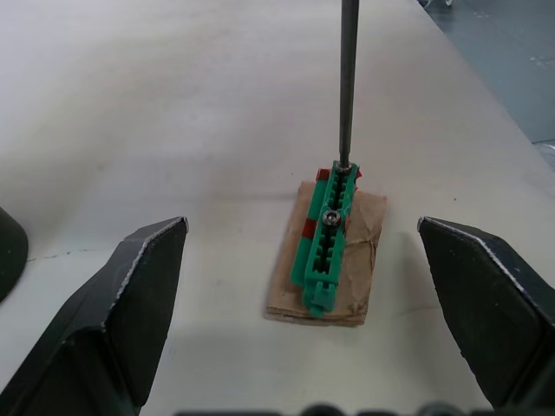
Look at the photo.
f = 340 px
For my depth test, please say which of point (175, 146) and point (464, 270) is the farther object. point (175, 146)
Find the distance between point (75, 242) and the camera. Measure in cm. roughly 10.9 cm
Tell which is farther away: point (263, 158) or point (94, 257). point (263, 158)
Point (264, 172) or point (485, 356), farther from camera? point (264, 172)
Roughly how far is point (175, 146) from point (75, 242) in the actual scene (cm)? roughly 5.1 cm
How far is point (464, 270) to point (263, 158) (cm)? roughly 7.7 cm
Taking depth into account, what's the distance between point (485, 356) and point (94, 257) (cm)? roughly 10.5 cm
